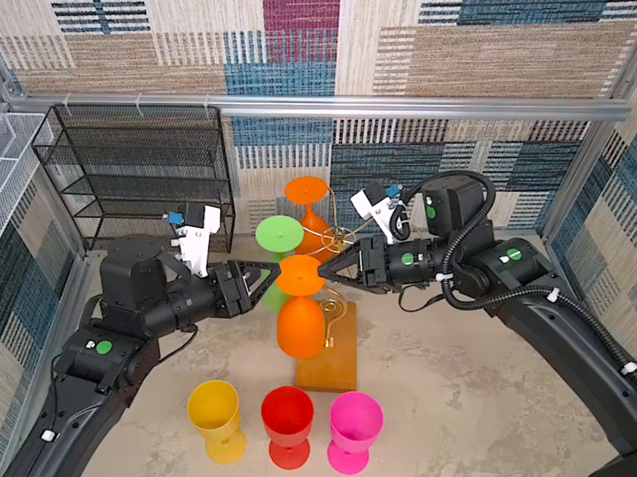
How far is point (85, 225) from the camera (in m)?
1.225
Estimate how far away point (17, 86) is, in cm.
94.1
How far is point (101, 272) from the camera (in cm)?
49.6
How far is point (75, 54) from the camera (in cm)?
90.0
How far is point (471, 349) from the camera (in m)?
1.031
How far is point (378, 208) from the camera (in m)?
0.662
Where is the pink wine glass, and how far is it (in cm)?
(357, 419), 81.1 cm
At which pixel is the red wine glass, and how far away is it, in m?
(287, 424), 0.750 m
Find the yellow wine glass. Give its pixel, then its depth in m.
(208, 409), 0.806 m
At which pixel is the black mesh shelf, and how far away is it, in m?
(133, 168), 1.110 m
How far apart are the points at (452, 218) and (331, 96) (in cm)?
51.9
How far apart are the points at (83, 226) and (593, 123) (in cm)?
120.0
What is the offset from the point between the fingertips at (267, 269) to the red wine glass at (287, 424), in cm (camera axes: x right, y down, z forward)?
2.6, 23.6, 7.6
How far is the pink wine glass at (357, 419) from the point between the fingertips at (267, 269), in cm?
31.4
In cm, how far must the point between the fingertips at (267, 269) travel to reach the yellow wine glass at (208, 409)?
28.3
